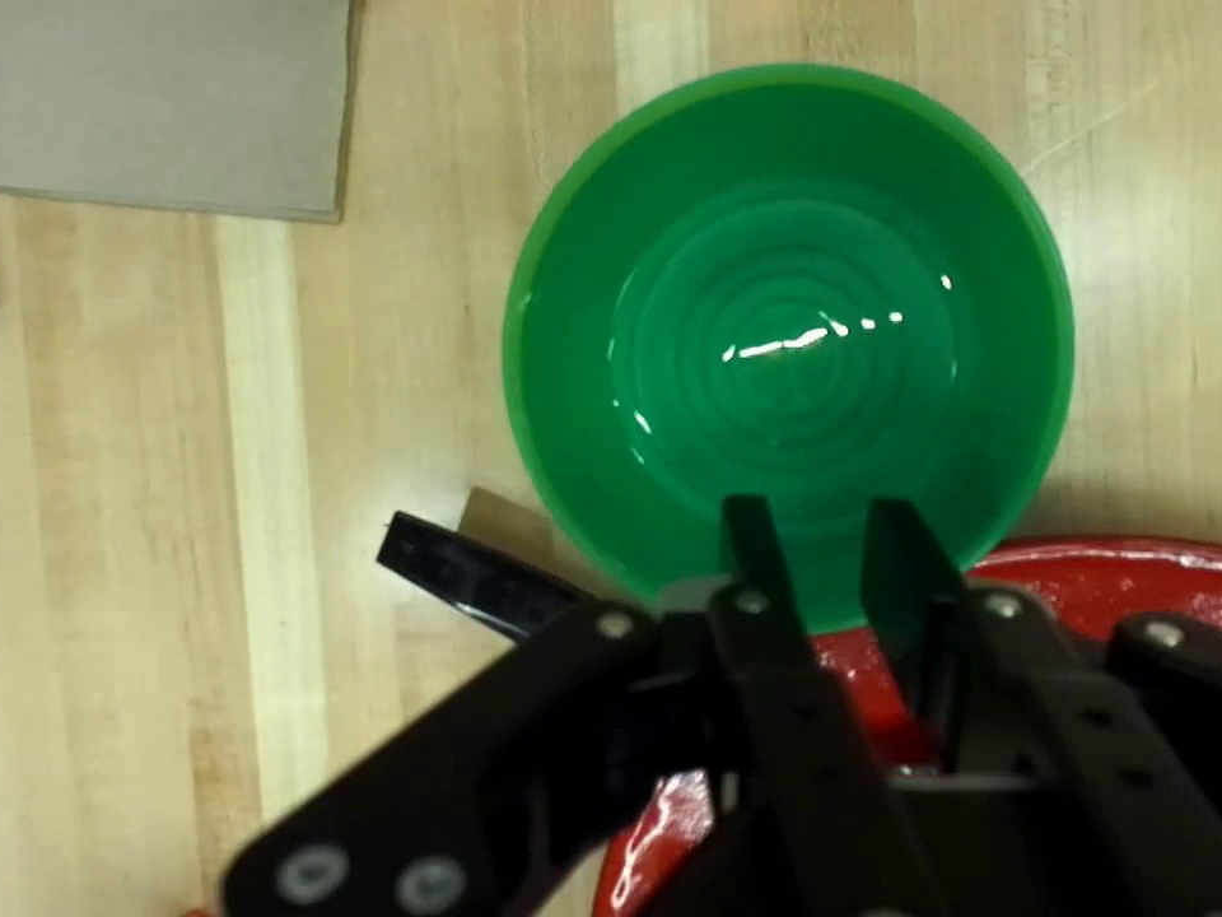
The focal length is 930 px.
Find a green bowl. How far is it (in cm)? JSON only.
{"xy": [787, 335], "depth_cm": 24.1}
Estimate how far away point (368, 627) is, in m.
0.30
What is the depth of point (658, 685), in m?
0.12
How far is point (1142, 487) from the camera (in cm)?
23.4
